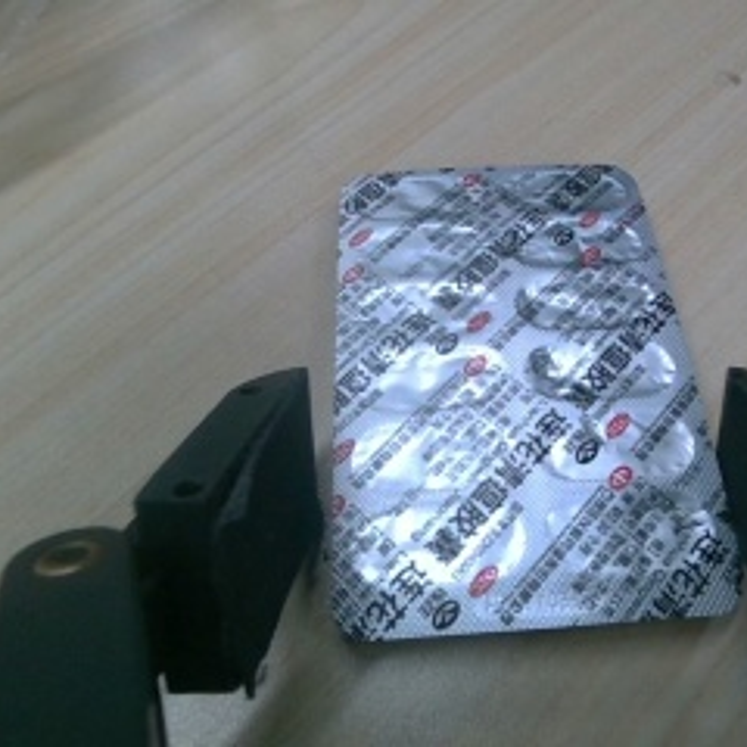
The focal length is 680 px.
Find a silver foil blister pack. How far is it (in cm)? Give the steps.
Pixel: (530, 502)
Edge pixels: (334, 409), (694, 385)
Span in the image = √((694 - 334)² + (409 - 385)²) = 361 px
Actual span ≈ 5.1 cm
Distance = focal length · actual span / span in the image = 680 · 5.1 / 361 = 9.6 cm
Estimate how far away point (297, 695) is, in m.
0.098
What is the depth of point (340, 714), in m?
0.097
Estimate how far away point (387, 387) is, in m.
0.096
